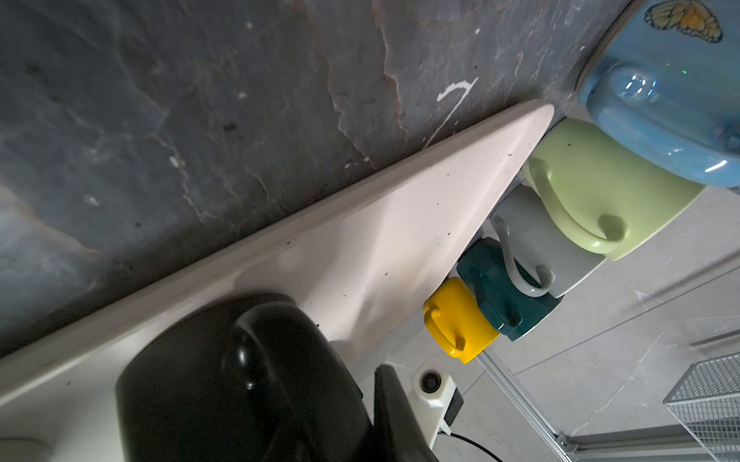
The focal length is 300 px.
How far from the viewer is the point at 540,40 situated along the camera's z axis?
0.149m

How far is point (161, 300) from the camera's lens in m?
0.081

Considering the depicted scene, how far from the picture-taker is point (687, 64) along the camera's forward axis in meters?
0.175

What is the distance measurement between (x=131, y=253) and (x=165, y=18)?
58 millimetres

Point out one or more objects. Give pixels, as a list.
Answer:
- black mug (222,402)

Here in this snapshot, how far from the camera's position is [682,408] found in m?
0.444

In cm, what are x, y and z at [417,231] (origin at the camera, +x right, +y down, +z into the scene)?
(3.3, -0.1, 21.8)

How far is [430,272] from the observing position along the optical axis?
34.6 centimetres

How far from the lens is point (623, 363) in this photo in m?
0.601

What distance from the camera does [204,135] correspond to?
2.75 inches

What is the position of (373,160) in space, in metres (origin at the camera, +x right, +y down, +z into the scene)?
(0.001, -0.028, 0.124)

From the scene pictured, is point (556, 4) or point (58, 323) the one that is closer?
point (58, 323)

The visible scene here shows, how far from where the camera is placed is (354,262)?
17.9cm

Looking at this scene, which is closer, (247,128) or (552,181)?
(247,128)

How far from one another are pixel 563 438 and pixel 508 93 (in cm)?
93.2

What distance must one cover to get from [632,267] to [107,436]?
0.656 meters

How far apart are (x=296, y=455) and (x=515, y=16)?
15.4 cm

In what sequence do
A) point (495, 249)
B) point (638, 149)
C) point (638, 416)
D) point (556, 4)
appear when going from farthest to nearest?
point (638, 416) → point (495, 249) → point (638, 149) → point (556, 4)
